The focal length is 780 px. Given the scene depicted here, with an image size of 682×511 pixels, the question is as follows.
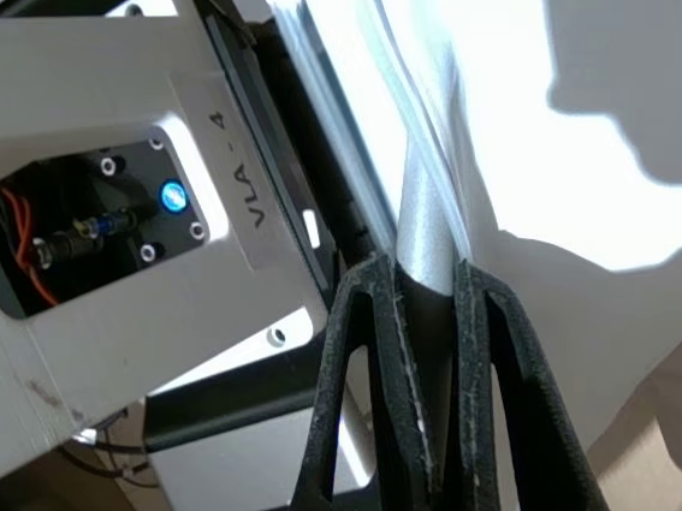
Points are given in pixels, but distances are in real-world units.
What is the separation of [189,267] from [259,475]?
15.4cm

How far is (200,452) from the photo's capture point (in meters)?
0.447

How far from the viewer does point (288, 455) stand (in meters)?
0.421

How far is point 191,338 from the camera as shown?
32.2 centimetres

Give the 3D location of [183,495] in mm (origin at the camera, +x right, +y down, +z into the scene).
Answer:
(-94, 144, 459)

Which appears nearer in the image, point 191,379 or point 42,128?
point 42,128

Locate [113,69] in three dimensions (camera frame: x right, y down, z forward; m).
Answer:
(-0.096, -0.079, 0.339)

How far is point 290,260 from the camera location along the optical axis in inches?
16.08

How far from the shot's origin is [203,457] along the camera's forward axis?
1.466 ft

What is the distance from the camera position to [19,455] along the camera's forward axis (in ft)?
0.761

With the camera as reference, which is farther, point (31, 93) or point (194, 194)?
point (194, 194)

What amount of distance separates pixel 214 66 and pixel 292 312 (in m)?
0.132

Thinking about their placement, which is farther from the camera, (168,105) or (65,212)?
(65,212)

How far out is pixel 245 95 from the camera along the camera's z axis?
0.416 metres

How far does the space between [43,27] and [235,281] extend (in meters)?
0.131

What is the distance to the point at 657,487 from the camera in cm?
104.1

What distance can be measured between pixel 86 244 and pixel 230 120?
4.72 inches
